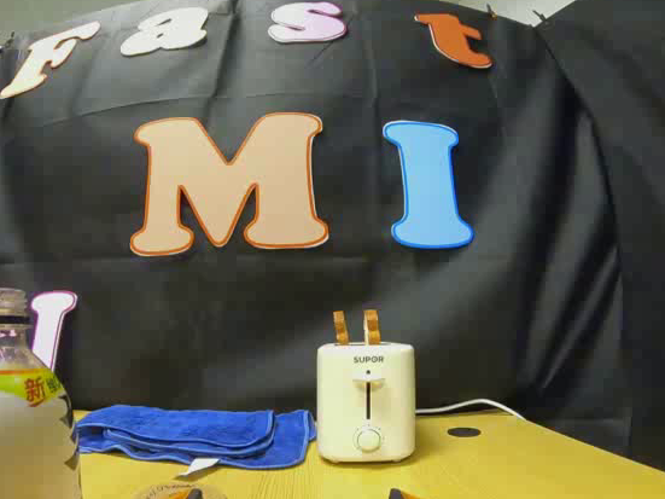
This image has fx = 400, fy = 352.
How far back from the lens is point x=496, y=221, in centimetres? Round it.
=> 60
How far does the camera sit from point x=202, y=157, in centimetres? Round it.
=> 60
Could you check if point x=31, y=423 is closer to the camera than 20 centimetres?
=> yep
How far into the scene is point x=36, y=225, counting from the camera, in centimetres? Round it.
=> 59
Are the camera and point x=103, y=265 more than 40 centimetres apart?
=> yep
